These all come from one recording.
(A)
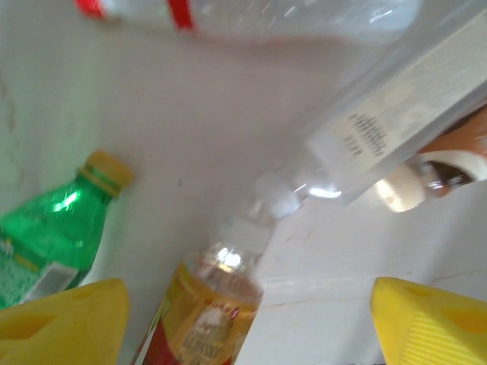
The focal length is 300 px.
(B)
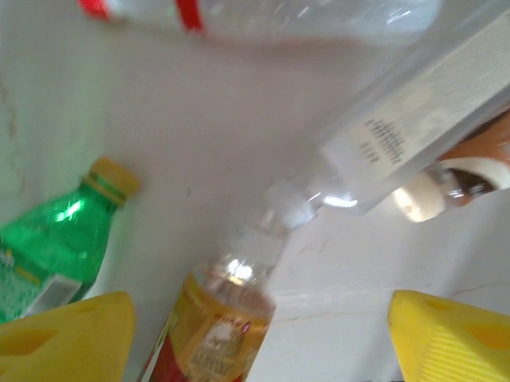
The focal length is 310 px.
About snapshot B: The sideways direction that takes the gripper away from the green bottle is right.
